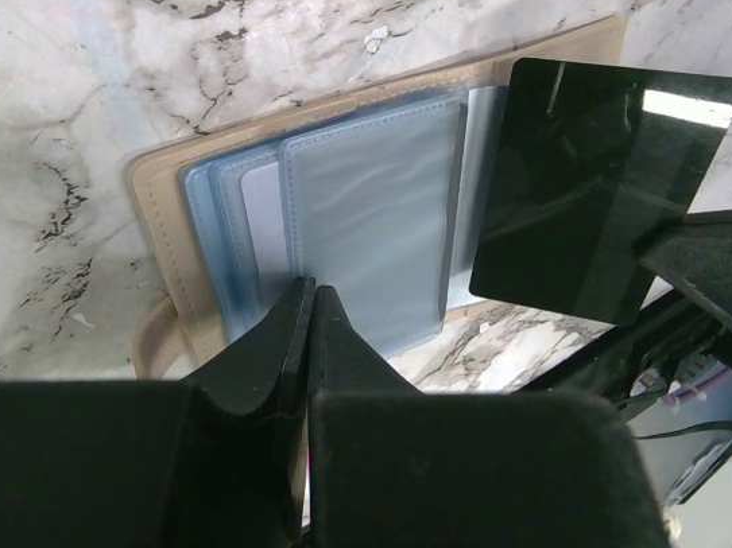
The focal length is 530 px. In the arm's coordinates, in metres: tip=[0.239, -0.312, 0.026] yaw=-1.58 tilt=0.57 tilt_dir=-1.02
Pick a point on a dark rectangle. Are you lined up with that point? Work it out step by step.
Dark rectangle: at (605, 150)
Spot straight below the gripper: (290, 272)
Gap right in the image ≈ 0.082 m
Gap up in the image ≈ 0.036 m
Image right, in the arm's axes = (cos(yaw), sin(yaw)) = (cos(-1.58), sin(-1.58)) = (-0.009, -1.000)
Image up, in the arm's axes = (-sin(yaw), cos(yaw)) = (1.000, -0.009)
Move = gap right * image right + gap up * image up = 0.082 * (-0.009, -1.000) + 0.036 * (1.000, -0.009) = (0.035, -0.082) m
New position = tip + move = (0.239, -0.312) + (0.035, -0.082) = (0.274, -0.394) m
Length of the move = sqrt(0.035^2 + (-0.082)^2) = 0.089 m
Lined up (within 0.02 m)? 0.089 >= 0.02, so no
